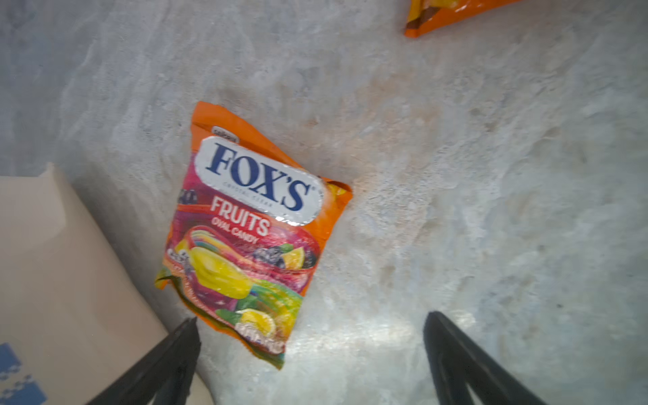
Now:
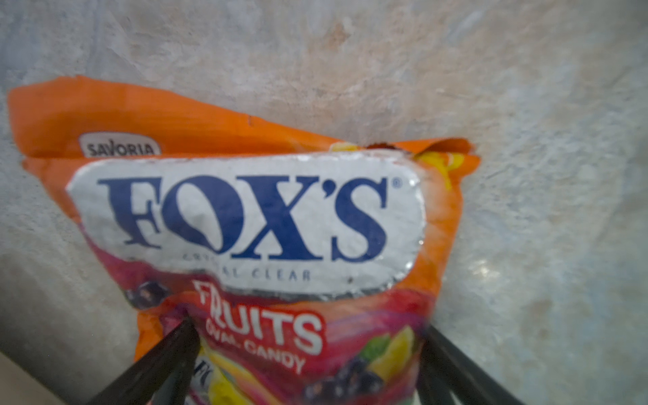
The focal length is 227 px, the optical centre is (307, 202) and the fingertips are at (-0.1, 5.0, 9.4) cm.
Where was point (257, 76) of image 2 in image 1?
[274, 131]
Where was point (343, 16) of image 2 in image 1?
[316, 115]
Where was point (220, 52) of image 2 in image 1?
[260, 116]
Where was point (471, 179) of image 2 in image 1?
[362, 197]
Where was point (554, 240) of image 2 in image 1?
[397, 235]
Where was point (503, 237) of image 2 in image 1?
[374, 229]
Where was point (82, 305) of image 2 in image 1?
[156, 226]
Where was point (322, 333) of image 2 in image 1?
[268, 228]
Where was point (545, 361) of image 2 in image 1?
[390, 300]
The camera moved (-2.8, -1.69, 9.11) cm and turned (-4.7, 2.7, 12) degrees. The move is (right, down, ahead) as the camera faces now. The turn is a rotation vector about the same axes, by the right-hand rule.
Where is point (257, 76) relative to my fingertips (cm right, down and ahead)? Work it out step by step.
Match in image 1: (274, 131)
Lens distortion: small
Corrected for the turn = (274, 131) rotated by (4.7, -2.7, -12) degrees = (245, 119)
Disparity in y = 119 - 76 = 43 px
Pixels from centre = 119 - 202 = -83 px
Depth = (focal length * move down - pixels from centre * move ahead) / disparity = (227 * (-1.69) - (-83) * 9.11) / 43 = (-383.63 - (-756.13)) / 43 = 372.5 / 43 = 8.7 cm
Right of the camera: about -1.9 cm
Down from the camera: about -4.5 cm
Offset = (right, down, depth) - fingertips = (-1.9, -4.5, 8.7) - (-0.1, 5.0, 9.4) = (-1.8, -9.5, -0.7) cm
If I closed now, would that point be between the fingertips? no
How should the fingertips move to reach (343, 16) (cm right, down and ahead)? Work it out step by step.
Match in image 1: (316, 115)
Lens distortion: small
Corrected for the turn = (316, 115) rotated by (4.7, -2.7, -12) degrees = (285, 94)
Disparity in y = 94 - 16 = 78 px
Pixels from centre = 94 - 202 = -108 px
Depth = (focal length * move down - pixels from centre * move ahead) / disparity = (227 * (-1.69) - (-108) * 9.11) / 78 = (-383.63 - (-983.88)) / 78 = 600.25 / 78 = 7.7 cm
Right of the camera: about 1.2 cm
Down from the camera: about -5.9 cm
Offset = (right, down, depth) - fingertips = (1.2, -5.9, 7.7) - (-0.1, 5.0, 9.4) = (1.3, -10.9, -1.7) cm
If I closed now, would that point be between the fingertips? no
